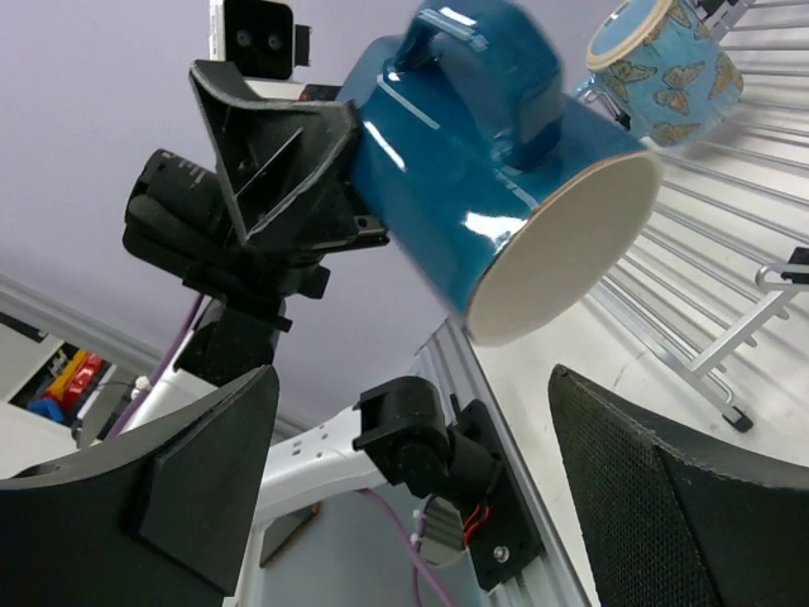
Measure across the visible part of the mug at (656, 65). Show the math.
Actual span ~ 13.4 cm
Endpoints: (599, 27), (727, 112)
Apparent span = sqrt((727 - 599)**2 + (112 - 27)**2) = 154 px
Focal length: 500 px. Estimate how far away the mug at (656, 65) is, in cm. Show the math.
Depth = focal length * actual span / apparent span = 500 * 13.4 / 154 = 43.5 cm
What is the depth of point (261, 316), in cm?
35.2
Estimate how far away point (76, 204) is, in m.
0.588
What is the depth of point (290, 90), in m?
0.285
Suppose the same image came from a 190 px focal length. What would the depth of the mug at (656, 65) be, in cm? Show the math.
Depth = focal length * actual span / apparent span = 190 * 13.4 / 154 = 16.5 cm
